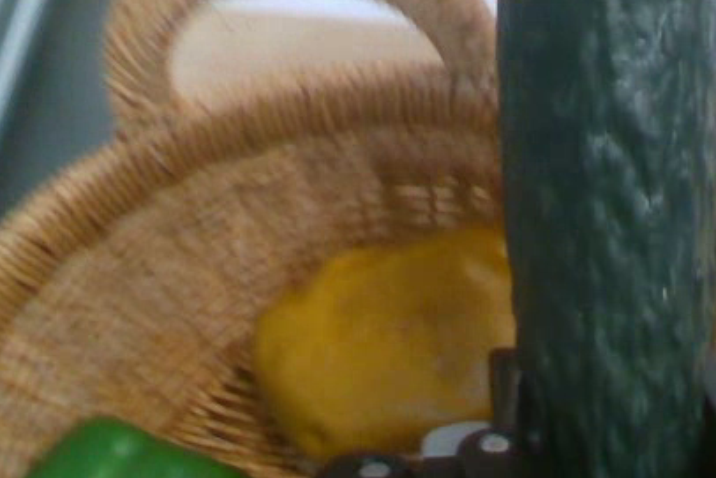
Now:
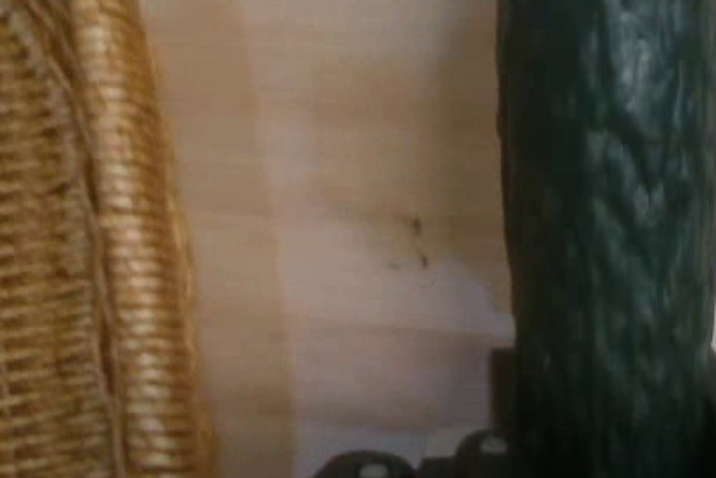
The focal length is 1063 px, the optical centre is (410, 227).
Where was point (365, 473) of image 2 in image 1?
on the gripper
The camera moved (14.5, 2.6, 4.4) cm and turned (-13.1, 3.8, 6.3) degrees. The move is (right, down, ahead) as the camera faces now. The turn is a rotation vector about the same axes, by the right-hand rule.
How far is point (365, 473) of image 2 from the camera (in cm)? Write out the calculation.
Same point in image 1: it moves with the camera, so can't triangulate
Depth by eye ≈ 13.5 cm
